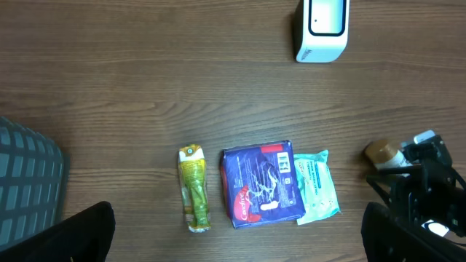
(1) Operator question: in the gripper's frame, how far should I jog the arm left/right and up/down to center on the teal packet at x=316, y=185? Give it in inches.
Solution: 5.7 in to the right; 7.7 in down
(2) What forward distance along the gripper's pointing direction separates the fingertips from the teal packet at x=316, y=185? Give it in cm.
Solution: 26.1 cm
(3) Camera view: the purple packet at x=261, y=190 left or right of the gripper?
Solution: Right
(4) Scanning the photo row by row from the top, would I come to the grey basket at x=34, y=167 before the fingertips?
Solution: Yes
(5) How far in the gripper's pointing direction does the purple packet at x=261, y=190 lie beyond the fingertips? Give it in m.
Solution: 0.227 m
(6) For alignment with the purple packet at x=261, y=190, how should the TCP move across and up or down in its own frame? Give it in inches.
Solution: 1.7 in to the right; 7.0 in down
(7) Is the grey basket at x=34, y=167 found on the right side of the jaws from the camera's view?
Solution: No
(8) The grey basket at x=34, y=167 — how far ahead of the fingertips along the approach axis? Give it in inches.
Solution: 7.4 in
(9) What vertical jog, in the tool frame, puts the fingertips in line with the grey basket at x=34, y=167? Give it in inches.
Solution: 4.2 in down
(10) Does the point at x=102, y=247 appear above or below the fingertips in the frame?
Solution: Below
